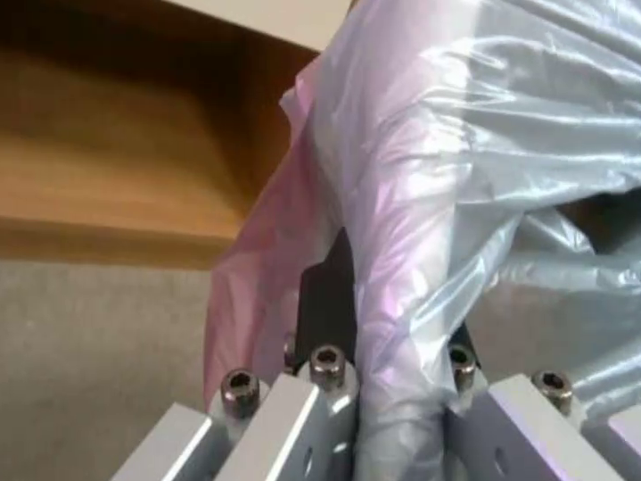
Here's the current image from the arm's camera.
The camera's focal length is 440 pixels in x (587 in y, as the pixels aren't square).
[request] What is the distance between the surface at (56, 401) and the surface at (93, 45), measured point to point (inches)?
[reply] I'd say 14.1 in.
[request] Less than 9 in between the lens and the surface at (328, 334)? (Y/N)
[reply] Y
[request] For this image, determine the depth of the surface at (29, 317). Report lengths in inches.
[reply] 17.8 in, roughly.
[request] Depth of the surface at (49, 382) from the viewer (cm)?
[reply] The surface at (49, 382) sits about 43.1 cm away.
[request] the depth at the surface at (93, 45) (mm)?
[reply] I'd say 591 mm.
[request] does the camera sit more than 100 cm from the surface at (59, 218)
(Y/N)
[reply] N
